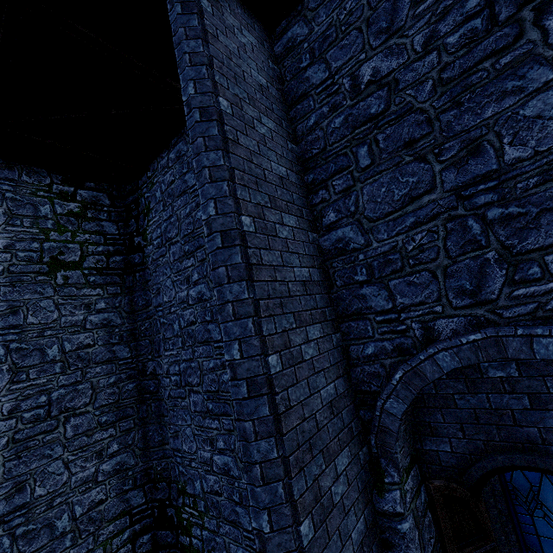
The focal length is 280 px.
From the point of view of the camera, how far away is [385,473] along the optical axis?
3.43 metres

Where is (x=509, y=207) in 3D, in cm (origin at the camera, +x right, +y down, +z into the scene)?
(237, -70, 281)

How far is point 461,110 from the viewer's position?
3076 millimetres

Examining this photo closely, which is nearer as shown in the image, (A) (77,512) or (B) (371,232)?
(B) (371,232)

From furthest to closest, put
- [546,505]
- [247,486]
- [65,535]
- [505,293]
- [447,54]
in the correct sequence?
[65,535]
[546,505]
[447,54]
[505,293]
[247,486]

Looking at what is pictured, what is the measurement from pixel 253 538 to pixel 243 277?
5.22 metres

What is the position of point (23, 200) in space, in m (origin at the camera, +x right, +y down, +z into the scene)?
(-6.05, -1.81, 6.62)

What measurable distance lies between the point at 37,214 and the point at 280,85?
6504 millimetres

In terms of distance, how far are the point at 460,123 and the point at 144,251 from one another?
24.6ft

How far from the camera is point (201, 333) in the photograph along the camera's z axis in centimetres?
605

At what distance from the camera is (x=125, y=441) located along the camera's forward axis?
691cm

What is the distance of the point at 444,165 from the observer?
3176 millimetres

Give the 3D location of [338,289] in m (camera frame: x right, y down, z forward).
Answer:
(0.89, 0.18, 4.00)

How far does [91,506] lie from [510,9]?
1068 cm

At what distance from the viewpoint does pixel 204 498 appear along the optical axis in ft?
19.5

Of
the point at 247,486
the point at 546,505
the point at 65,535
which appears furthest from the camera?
the point at 65,535

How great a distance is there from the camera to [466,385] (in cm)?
358

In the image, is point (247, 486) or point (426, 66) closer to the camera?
point (247, 486)

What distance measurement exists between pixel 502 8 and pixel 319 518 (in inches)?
216

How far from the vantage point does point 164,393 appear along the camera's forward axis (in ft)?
23.0

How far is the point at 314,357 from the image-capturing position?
3.32 metres

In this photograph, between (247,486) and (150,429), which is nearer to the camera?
(247,486)

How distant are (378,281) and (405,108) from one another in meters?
2.18
